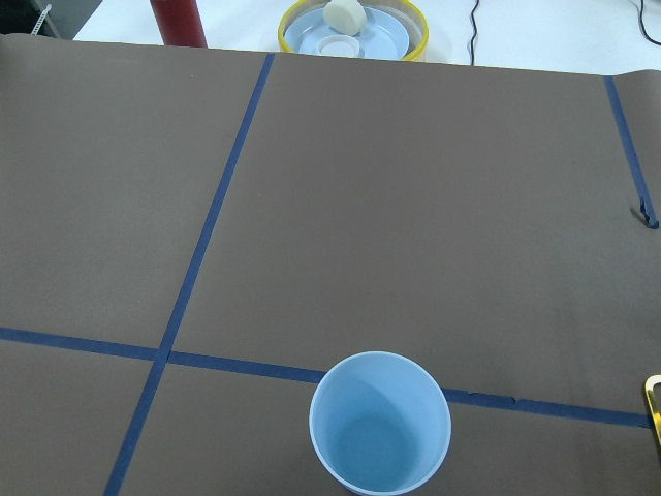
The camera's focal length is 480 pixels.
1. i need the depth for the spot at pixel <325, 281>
412 mm
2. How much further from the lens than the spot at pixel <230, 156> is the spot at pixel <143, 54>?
105 mm
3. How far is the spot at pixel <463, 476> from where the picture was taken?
323 mm
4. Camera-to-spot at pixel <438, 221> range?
444 mm
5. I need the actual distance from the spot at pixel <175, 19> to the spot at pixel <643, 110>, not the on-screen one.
613 mm
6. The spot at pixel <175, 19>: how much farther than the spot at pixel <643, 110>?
166 mm
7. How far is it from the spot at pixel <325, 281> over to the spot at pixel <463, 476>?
180 mm
